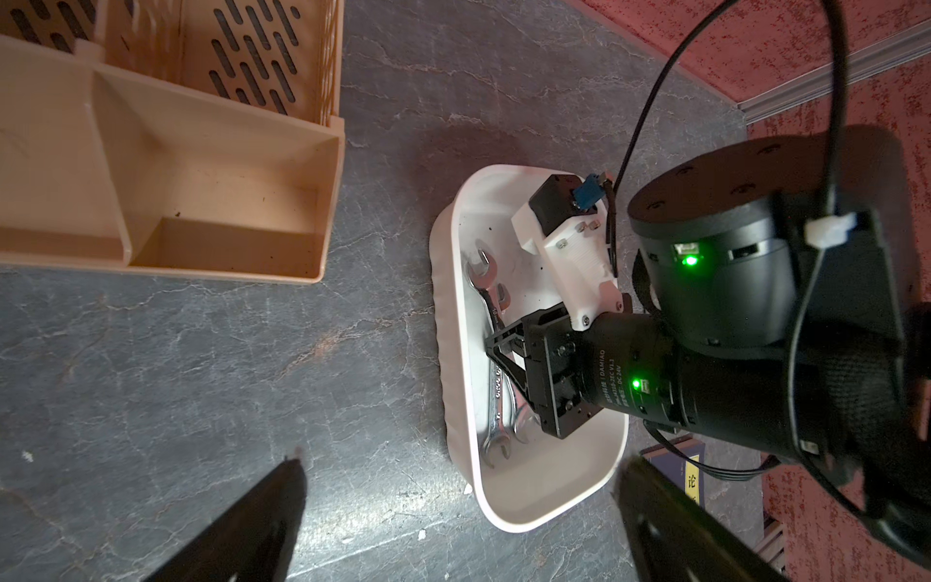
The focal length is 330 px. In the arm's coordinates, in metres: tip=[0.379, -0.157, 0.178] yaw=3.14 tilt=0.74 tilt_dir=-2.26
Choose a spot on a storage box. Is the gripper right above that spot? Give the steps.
Storage box: at (156, 176)
Spot straight below the gripper: (347, 380)
Offset right in the image ≈ -0.104 m
Offset up in the image ≈ 0.112 m
Image right, in the arm's axes = (cos(yaw), sin(yaw)) = (cos(3.14), sin(3.14)) = (-1.000, 0.002)
Image up, in the arm's axes = (-sin(yaw), cos(yaw)) = (-0.002, -1.000)
Move = offset right × image right + offset up × image up = -0.104 × (-1.000, 0.002) + 0.112 × (-0.002, -1.000) = (0.104, -0.112) m
New position = tip + move = (0.379, -0.157) + (0.104, -0.112) = (0.483, -0.269) m
Length of the move = √(0.104² + (-0.112)²) = 0.153 m
Lined up (within 0.02 m)? 0.153 ≥ 0.02, so no
